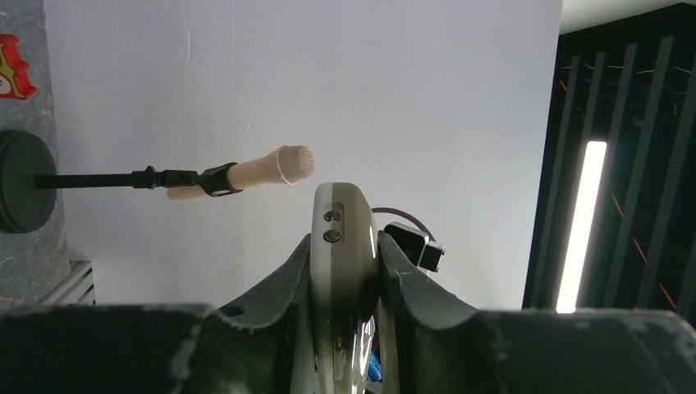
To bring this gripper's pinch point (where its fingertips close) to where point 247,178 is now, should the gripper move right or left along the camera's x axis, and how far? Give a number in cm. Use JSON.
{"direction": "left", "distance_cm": 13.5}

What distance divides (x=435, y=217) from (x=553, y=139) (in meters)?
1.720

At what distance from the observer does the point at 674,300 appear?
5.295 feet

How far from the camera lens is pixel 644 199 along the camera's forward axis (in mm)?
1700

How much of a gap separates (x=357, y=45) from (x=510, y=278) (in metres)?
0.652

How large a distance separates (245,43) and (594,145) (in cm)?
189.7

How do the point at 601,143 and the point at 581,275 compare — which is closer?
the point at 601,143

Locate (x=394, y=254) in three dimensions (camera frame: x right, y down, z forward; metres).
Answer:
(0.014, 0.019, 0.121)

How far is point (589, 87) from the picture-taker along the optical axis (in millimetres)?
1886

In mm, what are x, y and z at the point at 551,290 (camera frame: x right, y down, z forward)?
(1220, 580, 2167)

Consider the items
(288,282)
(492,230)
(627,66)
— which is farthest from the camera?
(627,66)

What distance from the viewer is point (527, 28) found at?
0.746 m

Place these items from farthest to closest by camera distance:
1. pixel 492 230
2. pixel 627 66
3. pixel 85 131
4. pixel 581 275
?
pixel 581 275 > pixel 627 66 > pixel 492 230 > pixel 85 131

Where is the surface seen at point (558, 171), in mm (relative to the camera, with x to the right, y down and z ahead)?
(1209, -153, 2072)

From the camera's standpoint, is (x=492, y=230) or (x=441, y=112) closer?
(x=441, y=112)

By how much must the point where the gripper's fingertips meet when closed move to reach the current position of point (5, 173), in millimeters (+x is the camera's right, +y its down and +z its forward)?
(-353, -44, 208)

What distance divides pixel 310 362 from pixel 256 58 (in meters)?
0.599

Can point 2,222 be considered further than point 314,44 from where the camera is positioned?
No

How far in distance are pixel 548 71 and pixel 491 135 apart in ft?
0.652

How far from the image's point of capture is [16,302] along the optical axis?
1.309ft

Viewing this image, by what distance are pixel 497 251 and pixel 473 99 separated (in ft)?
1.183

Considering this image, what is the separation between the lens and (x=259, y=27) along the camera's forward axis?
59.9cm

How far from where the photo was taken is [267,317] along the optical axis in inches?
2.77

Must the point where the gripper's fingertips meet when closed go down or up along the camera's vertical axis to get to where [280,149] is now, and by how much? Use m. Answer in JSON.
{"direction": "up", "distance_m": 0.077}

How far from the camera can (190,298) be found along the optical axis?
2.135ft

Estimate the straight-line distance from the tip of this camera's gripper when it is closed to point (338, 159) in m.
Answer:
0.544

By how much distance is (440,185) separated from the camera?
760mm
